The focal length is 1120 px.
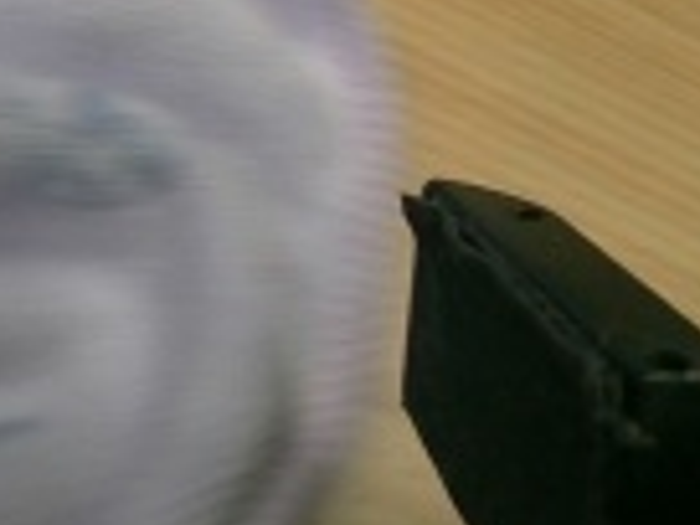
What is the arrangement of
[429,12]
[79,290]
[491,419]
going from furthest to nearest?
[429,12] → [79,290] → [491,419]

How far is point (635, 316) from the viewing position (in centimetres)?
8.2

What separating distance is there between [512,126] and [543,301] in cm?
8.5

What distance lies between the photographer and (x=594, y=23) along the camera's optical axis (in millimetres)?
178

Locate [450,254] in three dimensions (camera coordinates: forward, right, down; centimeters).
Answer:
(9.5, 0.7, -0.1)

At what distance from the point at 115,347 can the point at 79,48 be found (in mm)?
36

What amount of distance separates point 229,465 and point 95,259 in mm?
29

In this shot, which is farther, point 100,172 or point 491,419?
point 100,172

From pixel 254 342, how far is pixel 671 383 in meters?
0.055

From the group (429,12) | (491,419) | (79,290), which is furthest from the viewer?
(429,12)

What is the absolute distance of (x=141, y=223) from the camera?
0.127m

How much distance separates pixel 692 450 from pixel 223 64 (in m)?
0.078

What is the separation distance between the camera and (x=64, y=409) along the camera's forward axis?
0.371 ft

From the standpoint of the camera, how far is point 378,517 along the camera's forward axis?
0.443 ft

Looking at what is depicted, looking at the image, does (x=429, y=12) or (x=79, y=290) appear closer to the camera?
(x=79, y=290)

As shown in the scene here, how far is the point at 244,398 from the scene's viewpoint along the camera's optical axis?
0.117m

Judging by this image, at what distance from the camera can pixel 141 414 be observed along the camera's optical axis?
0.377 feet

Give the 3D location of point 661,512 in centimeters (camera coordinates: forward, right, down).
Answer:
(7.8, 1.9, 1.5)

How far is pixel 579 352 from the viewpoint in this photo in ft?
0.261

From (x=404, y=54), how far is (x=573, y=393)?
93 millimetres

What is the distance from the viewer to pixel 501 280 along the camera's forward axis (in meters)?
0.088

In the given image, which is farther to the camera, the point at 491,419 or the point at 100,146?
the point at 100,146

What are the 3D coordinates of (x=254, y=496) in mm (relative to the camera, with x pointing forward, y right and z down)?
(114, -10, 23)
